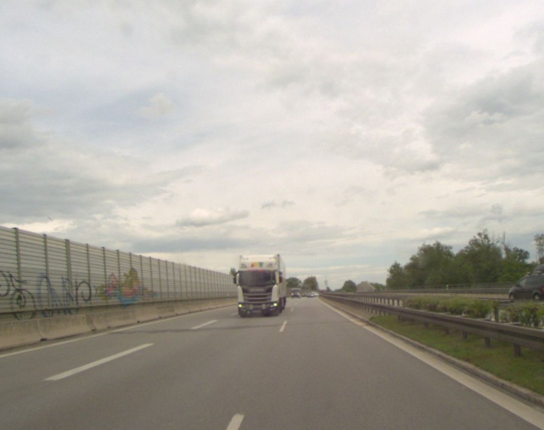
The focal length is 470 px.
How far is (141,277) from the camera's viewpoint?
3178 cm

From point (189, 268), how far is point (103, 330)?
23.8 metres

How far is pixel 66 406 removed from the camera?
7.16m

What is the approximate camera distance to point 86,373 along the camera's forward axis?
33.2ft

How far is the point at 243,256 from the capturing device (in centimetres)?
3063

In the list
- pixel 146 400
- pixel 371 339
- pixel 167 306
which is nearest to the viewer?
pixel 146 400

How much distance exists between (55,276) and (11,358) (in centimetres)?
794

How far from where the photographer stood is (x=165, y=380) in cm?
889

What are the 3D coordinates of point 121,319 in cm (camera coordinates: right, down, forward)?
(-753, 542, 2401)

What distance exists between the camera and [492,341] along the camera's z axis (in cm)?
781

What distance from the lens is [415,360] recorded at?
32.3 ft

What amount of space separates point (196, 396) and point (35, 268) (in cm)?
1473

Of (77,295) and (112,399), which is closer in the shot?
(112,399)

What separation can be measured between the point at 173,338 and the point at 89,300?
837cm

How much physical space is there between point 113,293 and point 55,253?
609 cm

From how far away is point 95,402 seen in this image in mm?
7372

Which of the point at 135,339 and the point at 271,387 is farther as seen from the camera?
the point at 135,339

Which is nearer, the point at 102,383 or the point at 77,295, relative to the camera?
the point at 102,383

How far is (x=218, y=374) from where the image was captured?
924 centimetres

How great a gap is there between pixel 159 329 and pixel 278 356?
1223 centimetres

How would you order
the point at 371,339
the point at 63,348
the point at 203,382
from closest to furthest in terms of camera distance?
the point at 203,382 → the point at 371,339 → the point at 63,348

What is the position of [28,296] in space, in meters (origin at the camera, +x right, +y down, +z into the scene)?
(-9.38, 3.25, 18.84)

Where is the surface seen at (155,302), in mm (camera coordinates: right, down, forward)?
(-8214, 6378, 33957)
